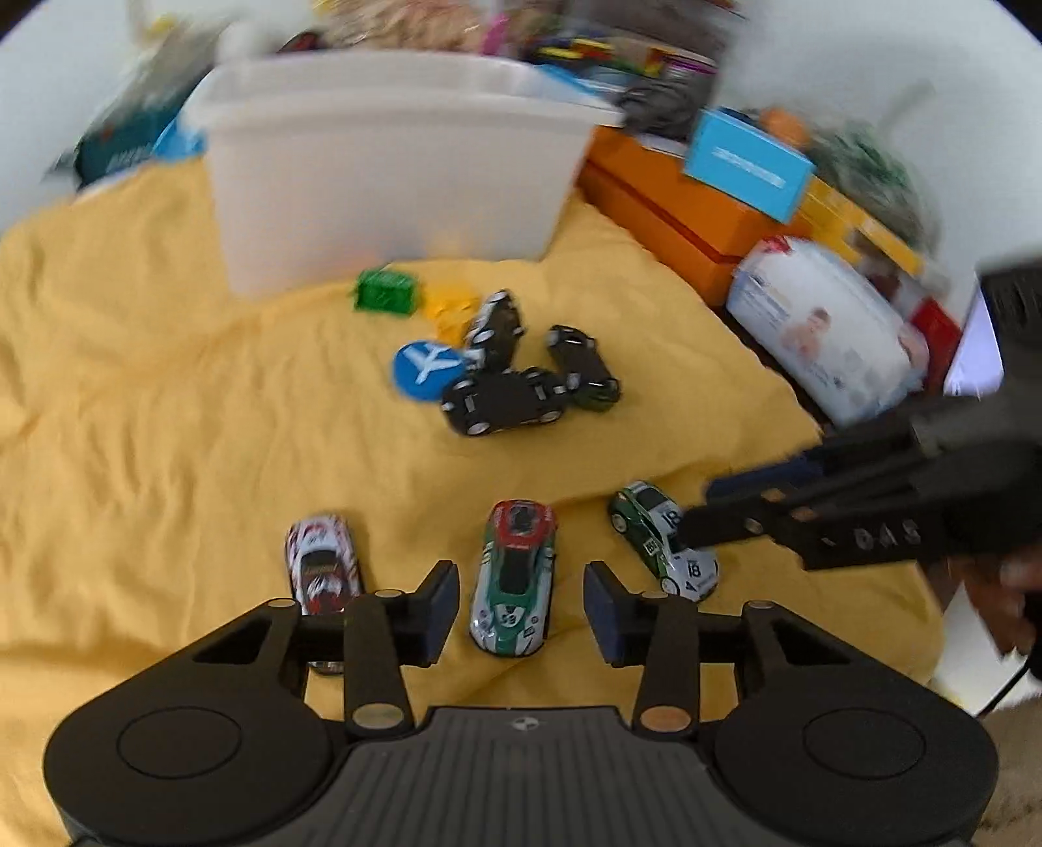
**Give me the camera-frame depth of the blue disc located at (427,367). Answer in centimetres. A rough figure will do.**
Estimated at 24 centimetres.

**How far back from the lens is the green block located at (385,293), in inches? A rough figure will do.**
Maybe 11 inches.

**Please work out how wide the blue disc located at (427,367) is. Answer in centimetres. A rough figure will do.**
Around 4 centimetres across.

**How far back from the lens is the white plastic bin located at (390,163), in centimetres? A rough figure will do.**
It's 23 centimetres away.

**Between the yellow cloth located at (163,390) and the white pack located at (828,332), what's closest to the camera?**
That's the yellow cloth.

